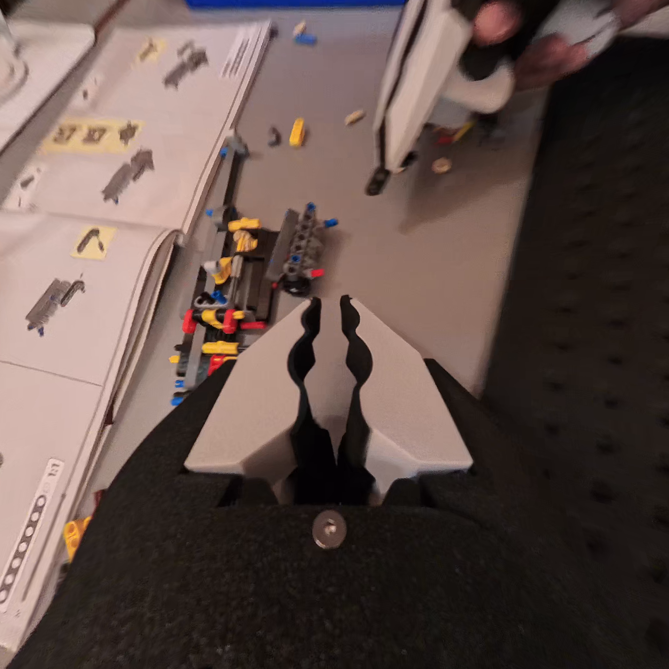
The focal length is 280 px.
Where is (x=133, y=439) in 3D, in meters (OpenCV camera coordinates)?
(-0.128, 0.067, 0.179)

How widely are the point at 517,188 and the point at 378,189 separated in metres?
0.111

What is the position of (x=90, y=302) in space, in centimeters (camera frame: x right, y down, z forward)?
(-17.3, -2.3, 19.9)

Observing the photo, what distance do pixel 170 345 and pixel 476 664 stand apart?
21.1 cm

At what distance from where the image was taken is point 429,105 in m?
0.143

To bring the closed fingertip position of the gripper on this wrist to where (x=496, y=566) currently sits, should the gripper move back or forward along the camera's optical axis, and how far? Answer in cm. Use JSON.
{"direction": "back", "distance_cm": 10.7}

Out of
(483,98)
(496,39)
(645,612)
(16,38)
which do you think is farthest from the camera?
(16,38)

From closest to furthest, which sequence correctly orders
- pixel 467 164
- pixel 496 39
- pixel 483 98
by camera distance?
pixel 496 39, pixel 483 98, pixel 467 164

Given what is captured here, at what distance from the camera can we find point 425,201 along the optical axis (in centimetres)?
20.7

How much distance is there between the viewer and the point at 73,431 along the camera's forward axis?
0.584ft

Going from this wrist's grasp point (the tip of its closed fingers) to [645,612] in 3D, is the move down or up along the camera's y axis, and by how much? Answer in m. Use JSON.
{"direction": "down", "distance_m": 0.124}

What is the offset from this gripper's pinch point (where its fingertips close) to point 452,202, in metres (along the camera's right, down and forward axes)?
(0.086, -0.082, 0.052)

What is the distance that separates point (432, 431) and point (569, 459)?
106 millimetres

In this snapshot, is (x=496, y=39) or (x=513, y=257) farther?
(x=513, y=257)

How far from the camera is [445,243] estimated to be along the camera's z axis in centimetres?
19.5

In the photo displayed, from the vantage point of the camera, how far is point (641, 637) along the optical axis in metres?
0.109

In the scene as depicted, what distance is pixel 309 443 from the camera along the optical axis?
16.5 centimetres

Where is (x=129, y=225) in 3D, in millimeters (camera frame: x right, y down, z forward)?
(-156, -83, 214)

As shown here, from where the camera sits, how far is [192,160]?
243 millimetres

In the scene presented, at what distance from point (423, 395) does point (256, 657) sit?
2.50 inches

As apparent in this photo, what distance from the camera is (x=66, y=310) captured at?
7.93 inches

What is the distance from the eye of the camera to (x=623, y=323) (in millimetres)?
145

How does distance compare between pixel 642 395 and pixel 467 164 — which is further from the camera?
pixel 467 164

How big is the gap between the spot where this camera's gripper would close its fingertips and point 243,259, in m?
0.093

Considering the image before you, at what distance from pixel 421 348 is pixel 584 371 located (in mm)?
80

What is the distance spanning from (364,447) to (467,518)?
0.084 ft
